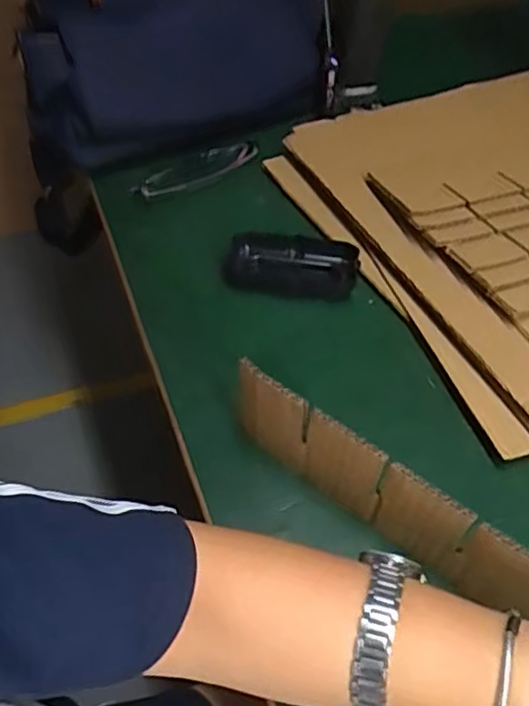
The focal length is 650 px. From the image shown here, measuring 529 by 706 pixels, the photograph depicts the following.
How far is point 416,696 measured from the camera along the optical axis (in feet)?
0.946

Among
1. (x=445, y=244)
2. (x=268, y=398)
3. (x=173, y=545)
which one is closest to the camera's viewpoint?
(x=173, y=545)

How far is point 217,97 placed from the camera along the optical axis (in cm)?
83.7

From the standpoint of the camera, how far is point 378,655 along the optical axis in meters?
0.290

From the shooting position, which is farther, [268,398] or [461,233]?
[461,233]

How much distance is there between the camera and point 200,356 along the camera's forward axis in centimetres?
55.8

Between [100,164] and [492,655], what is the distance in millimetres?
552

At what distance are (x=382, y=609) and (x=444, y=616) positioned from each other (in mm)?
28

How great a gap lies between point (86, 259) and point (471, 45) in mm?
556

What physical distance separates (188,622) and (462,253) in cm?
35.7

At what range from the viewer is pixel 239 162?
0.654 meters

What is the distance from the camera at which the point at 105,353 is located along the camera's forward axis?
110.8cm

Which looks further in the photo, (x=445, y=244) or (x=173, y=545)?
(x=445, y=244)

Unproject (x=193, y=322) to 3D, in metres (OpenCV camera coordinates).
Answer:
(-0.061, -0.027, 0.559)

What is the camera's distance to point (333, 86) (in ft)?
2.236

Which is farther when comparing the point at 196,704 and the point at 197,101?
the point at 197,101

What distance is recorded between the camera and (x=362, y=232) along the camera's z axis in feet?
1.843

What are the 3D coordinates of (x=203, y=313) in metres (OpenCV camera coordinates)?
(-0.052, -0.034, 0.559)

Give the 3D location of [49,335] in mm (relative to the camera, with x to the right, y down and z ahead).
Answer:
(-382, -31, 1159)

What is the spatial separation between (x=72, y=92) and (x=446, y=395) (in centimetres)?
42.6

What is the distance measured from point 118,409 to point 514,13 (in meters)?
0.932

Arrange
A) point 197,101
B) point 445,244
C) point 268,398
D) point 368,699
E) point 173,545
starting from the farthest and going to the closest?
1. point 197,101
2. point 445,244
3. point 268,398
4. point 173,545
5. point 368,699

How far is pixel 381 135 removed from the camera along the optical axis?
2.077ft
